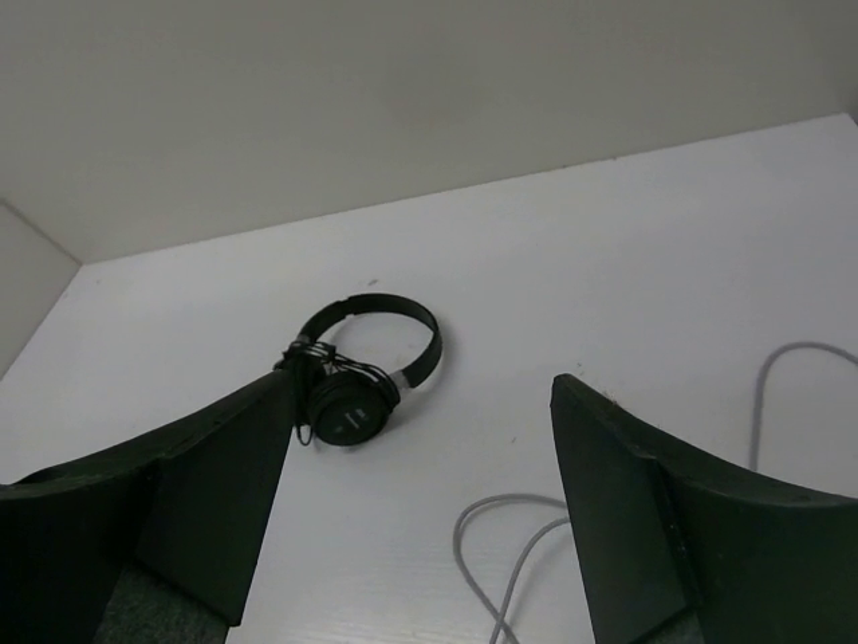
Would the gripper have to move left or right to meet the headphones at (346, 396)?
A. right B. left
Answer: B
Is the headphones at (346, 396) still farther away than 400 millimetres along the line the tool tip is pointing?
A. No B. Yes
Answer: A
